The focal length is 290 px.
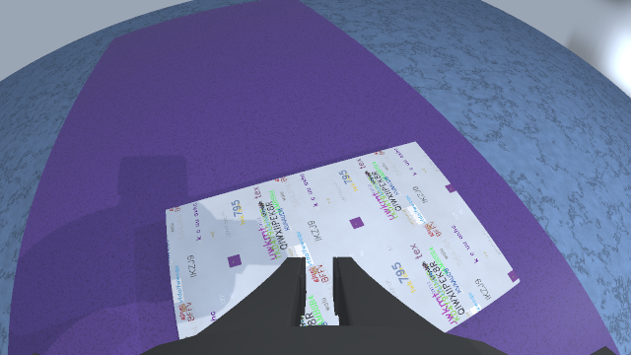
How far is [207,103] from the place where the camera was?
1.226 ft

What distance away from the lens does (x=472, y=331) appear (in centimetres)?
17.8

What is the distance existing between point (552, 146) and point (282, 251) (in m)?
1.82

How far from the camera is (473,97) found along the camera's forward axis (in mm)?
1598

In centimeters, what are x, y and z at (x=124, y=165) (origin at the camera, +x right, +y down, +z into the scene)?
(-22.7, -1.5, 29.6)

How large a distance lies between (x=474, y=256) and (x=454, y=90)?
174.4 centimetres

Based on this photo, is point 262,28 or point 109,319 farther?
point 262,28

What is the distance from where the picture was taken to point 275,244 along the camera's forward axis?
199 millimetres

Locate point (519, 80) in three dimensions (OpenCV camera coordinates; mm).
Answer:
(1617, -771, 1833)

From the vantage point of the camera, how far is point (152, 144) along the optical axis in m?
0.32

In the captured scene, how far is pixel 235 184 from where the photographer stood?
0.906ft

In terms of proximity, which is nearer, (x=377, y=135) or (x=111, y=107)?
(x=377, y=135)

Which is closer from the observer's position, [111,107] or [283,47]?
[111,107]

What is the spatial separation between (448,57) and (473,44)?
598mm

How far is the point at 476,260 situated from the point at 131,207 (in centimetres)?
31.5

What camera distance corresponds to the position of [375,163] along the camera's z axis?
25.1cm

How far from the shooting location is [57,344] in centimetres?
15.3
